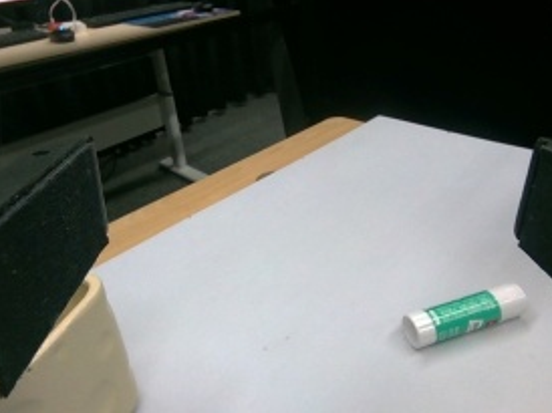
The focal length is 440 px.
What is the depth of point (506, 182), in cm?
52.8
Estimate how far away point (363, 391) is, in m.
0.304
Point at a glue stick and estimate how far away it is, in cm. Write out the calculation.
Location: (464, 315)
Endpoints: (406, 334), (525, 296)
Apparent size = sqrt((525 - 406)^2 + (334 - 296)^2) = 125 px
True size: about 9.9 cm
Distance = focal length * true size / apparent size = 440 * 9.9 / 125 = 34.8 cm
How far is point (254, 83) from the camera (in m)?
2.793
